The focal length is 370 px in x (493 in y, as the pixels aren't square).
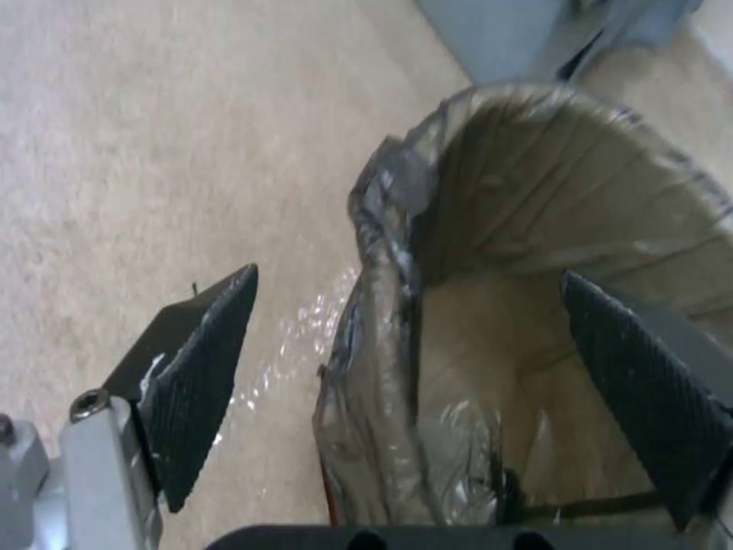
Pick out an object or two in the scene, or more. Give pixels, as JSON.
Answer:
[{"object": "trash can", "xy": [534, 191]}]

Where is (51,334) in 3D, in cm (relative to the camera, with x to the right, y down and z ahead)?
(-25.0, 3.3, 29.4)

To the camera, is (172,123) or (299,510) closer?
(299,510)

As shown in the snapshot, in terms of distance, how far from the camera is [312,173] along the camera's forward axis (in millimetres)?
431

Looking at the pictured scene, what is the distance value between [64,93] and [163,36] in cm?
11.7

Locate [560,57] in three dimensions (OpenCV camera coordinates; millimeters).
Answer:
(245, -209, 466)

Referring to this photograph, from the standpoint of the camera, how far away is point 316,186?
0.428m

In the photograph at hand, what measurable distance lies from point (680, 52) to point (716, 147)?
21.1cm

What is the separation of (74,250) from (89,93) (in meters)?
0.139

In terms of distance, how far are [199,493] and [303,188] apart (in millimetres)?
248

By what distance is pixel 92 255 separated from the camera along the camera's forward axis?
0.323 m

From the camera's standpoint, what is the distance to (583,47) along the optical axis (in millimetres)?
442

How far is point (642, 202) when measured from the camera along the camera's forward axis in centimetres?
22.4

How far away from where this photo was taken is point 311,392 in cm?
34.4

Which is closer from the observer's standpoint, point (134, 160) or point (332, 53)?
point (134, 160)

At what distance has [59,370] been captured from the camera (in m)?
0.287

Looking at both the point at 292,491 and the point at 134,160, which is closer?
the point at 292,491

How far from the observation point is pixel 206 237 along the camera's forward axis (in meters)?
0.363
